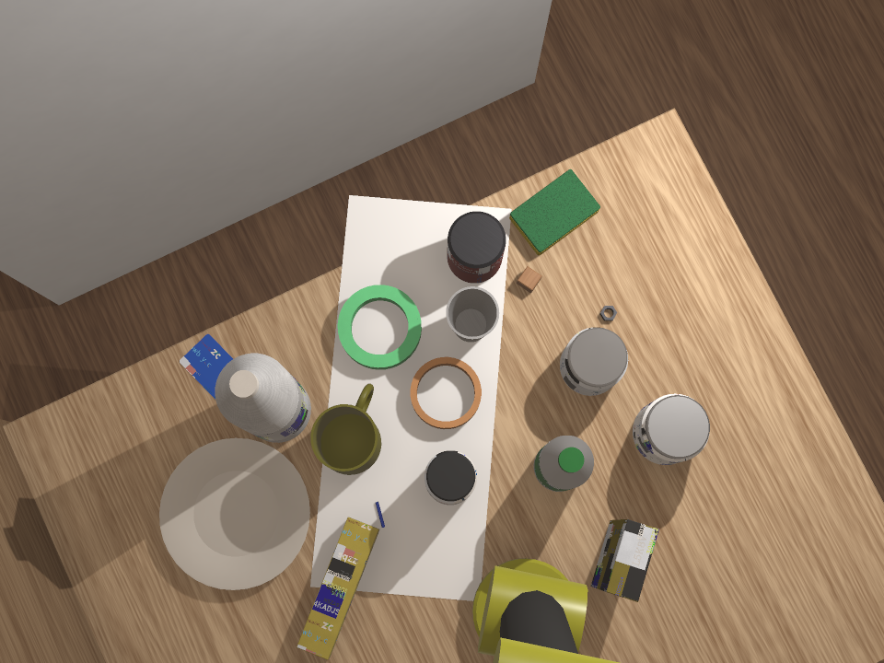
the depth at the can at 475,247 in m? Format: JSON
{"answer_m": 1.67}
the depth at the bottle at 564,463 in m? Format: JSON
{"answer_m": 1.56}
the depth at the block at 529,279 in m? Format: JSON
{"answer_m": 1.75}
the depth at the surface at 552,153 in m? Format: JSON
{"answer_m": 2.59}
